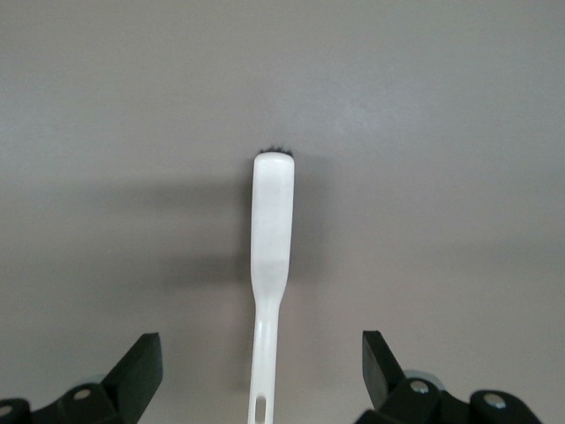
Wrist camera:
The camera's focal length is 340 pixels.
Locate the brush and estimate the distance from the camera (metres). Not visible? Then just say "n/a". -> column 272, row 238, 0.325 meters
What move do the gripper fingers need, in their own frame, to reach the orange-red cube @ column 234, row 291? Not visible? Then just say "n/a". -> n/a
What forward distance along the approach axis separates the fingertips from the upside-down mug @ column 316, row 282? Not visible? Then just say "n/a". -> n/a
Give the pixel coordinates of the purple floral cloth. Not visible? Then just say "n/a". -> n/a
